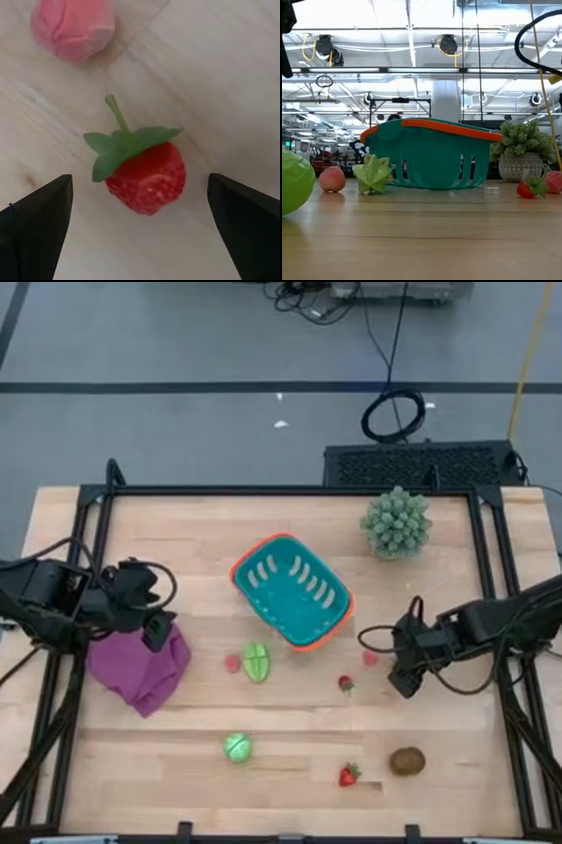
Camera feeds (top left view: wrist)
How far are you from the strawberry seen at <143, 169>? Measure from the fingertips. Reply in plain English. The gap between the jaw tips and the strawberry seen at <143, 169> is about 0.6 in.
